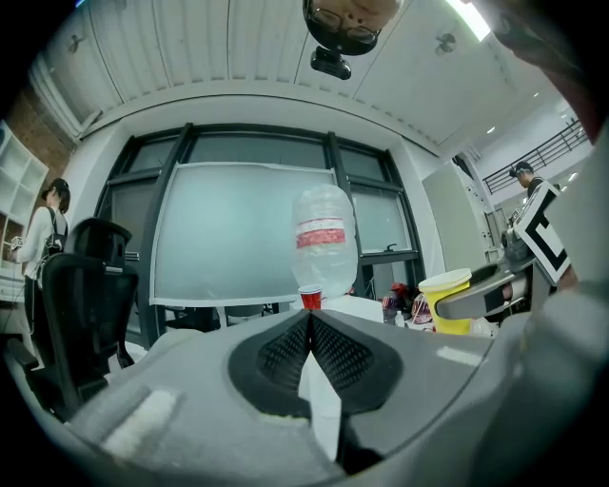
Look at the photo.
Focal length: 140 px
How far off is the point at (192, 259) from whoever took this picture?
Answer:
about 926 mm
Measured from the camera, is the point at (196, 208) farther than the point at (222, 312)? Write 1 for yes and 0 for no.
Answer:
0
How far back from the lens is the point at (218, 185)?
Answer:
about 1106 mm
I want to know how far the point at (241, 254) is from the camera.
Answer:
about 1036 mm
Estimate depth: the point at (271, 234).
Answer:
about 1131 mm
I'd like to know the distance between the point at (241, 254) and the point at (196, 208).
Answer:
about 556 mm
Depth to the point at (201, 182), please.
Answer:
about 1069 mm
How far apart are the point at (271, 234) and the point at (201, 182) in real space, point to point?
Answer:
about 816 mm
